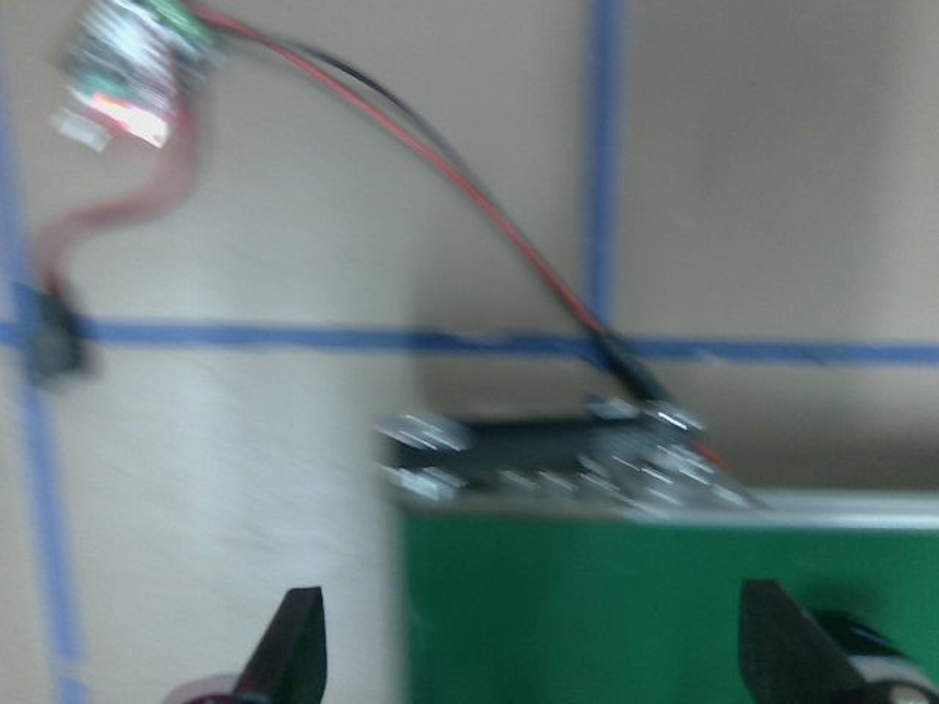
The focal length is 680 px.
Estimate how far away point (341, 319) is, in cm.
28.7
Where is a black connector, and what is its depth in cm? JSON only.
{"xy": [53, 336], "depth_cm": 27.3}
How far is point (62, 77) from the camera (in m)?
0.259
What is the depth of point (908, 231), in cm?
29.9
